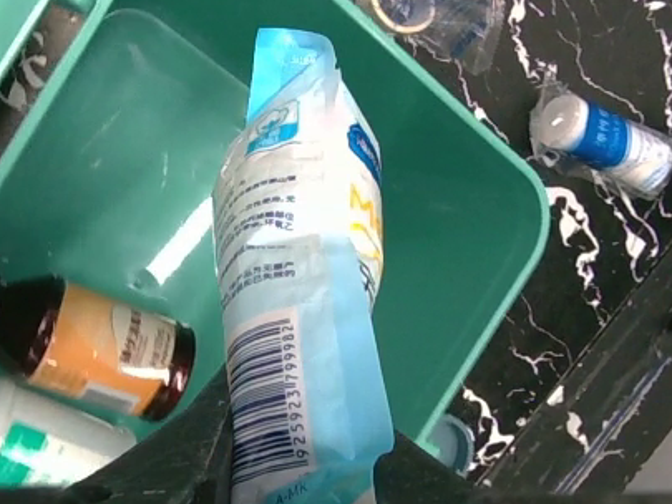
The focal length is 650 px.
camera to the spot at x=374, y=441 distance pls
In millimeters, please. Close to 91 mm.
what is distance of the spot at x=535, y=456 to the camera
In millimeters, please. Maybe 432 mm.
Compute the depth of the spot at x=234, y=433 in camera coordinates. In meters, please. It's about 0.096 m away.
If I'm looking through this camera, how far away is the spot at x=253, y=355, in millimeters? Approximately 102 mm.
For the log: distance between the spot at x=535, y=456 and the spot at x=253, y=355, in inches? Somewhere around 14.9 in.
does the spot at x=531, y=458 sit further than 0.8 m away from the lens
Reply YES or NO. NO
